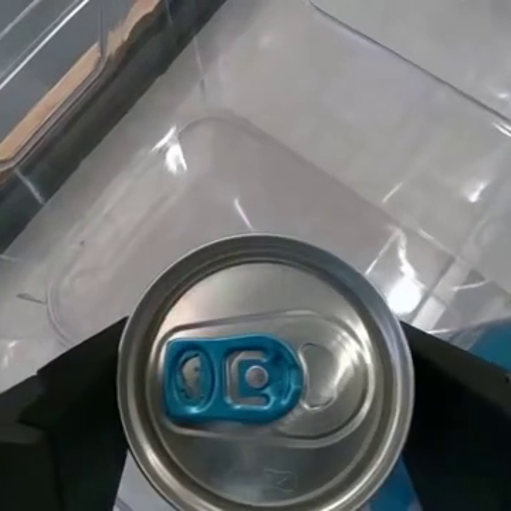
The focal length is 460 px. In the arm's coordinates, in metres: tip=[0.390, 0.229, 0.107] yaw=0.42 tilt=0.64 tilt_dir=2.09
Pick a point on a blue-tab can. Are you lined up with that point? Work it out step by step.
Blue-tab can: at (260, 376)
Where the gripper would land if lowered vertically: (264, 339)
Gap right in the image ~ -0.001 m
Gap up in the image ~ -0.010 m
Image right, in the arm's axes = (cos(yaw), sin(yaw)) = (cos(0.42), sin(0.42)) = (0.913, 0.408)
Image up, in the arm's axes = (-sin(yaw), cos(yaw)) = (-0.408, 0.913)
Move = gap right * image right + gap up * image up = -0.001 * (0.913, 0.408) + (-0.010) * (-0.408, 0.913) = (0.003, -0.010) m
Goal = tip + move = (0.390, 0.229) + (0.003, -0.010) = (0.393, 0.219) m
Distance to move = sqrt(0.003**2 + (-0.010)**2) = 0.010 m
Lined up (within 0.02 m)? 0.010 < 0.02, so yes
